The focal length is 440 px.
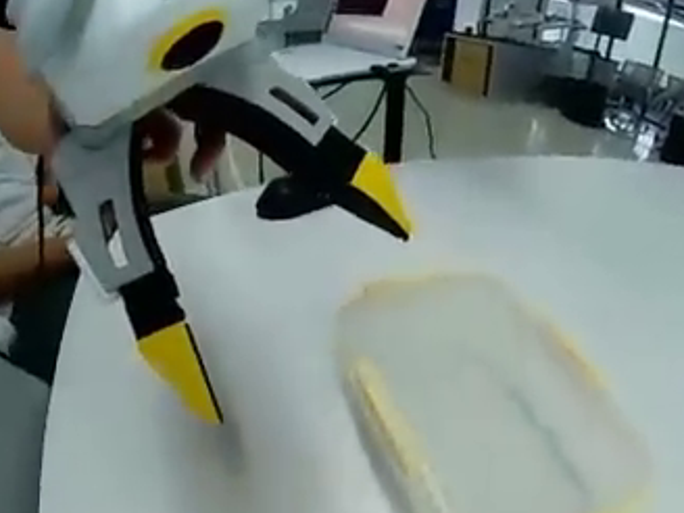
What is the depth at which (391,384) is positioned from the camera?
0.940ft

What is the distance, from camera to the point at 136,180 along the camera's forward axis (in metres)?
0.166

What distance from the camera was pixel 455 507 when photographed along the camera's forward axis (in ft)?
0.676

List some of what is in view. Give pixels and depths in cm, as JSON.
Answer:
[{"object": "container", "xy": [476, 426], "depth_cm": 25.2}]

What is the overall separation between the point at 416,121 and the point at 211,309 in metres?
3.491

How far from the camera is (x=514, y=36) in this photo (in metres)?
4.628

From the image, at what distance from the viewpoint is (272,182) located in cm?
52.1

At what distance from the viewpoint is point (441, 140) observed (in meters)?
3.185

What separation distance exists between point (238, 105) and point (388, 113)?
2.273 ft

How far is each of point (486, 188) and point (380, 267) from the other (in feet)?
0.796

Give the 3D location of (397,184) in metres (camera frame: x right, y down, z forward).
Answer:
(0.069, -0.097, 0.575)

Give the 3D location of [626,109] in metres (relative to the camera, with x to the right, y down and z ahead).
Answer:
(2.980, -1.902, 4.029)

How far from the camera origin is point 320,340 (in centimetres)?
33.0

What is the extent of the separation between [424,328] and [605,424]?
15.5cm

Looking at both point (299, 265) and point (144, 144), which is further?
point (299, 265)

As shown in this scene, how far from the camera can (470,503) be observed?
0.679 feet

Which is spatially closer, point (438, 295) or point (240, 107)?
point (240, 107)

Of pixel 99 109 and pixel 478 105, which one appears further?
pixel 478 105
